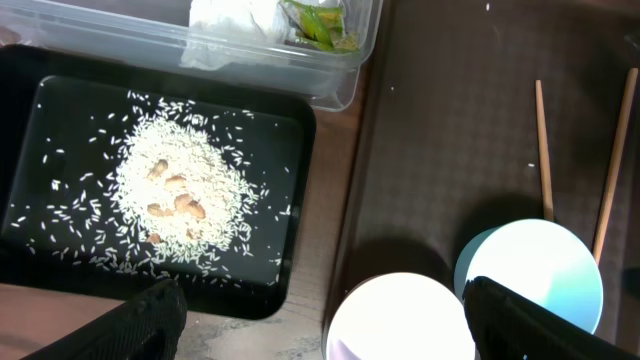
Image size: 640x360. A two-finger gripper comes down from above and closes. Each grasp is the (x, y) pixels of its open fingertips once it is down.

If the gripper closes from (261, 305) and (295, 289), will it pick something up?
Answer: No

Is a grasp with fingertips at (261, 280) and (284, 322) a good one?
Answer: Yes

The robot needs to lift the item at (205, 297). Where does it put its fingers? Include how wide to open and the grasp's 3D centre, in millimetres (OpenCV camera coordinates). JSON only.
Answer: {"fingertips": [[240, 280], [268, 329]], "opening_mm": 50, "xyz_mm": [-60, 110, 288]}

